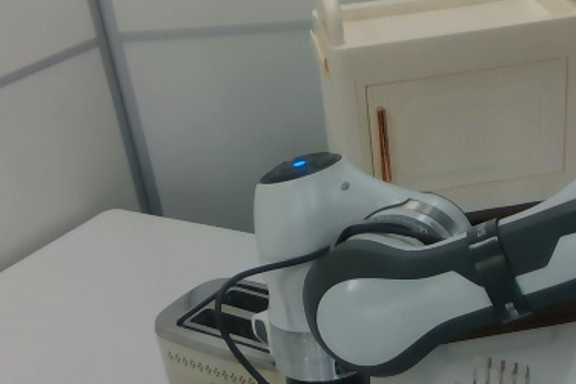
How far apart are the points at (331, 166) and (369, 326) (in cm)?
15.3
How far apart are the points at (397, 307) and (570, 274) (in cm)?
11.6
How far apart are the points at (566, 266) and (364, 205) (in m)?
0.19
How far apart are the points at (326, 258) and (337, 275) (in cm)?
2.2
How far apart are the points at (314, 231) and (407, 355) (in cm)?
13.9
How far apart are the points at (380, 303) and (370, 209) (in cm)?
12.0
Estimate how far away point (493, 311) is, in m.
0.62
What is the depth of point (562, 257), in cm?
59.4
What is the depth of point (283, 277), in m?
0.74
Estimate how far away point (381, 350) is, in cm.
64.1
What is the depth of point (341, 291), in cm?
63.3
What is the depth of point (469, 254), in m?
0.61
